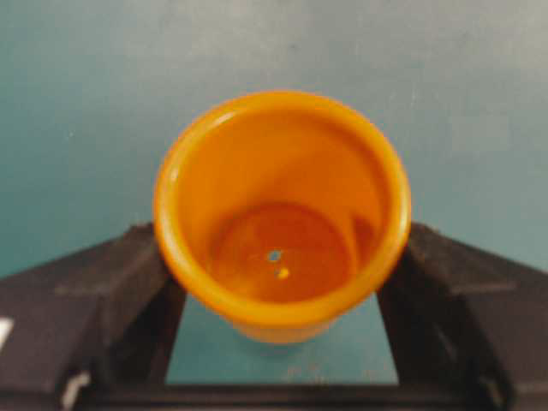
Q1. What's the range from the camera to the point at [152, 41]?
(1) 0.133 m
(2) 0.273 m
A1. (2)

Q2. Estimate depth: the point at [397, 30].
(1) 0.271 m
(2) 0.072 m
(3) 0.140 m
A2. (1)

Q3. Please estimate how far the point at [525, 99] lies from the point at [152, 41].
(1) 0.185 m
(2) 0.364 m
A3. (1)

